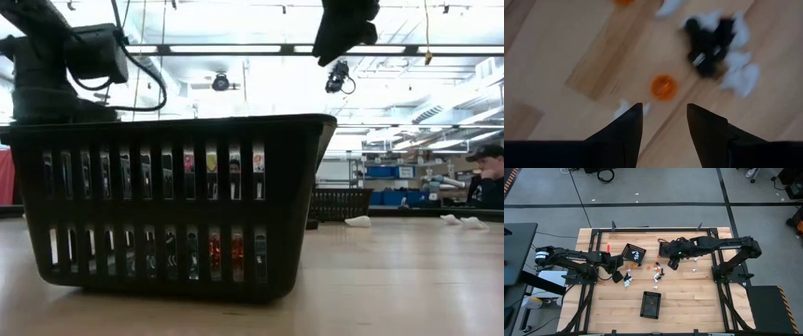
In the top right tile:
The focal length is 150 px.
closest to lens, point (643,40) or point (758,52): point (643,40)
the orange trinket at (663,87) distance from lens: 14 cm
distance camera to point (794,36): 16 cm
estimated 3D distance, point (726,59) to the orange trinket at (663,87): 6 cm
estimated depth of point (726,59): 14 cm
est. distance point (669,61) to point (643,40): 3 cm
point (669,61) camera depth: 13 cm
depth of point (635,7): 12 cm
